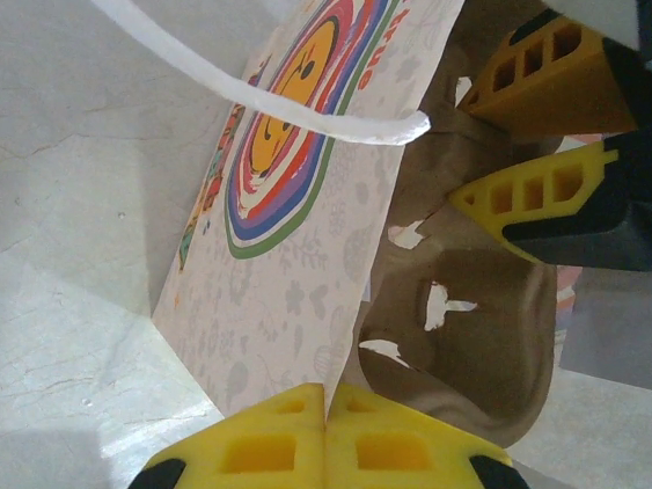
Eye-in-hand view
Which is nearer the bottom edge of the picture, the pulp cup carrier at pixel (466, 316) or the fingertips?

the fingertips

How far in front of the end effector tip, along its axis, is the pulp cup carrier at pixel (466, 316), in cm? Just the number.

8.9

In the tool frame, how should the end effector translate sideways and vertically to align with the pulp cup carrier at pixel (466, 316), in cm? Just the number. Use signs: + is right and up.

6.1, -4.3

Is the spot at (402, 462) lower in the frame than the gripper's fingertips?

yes

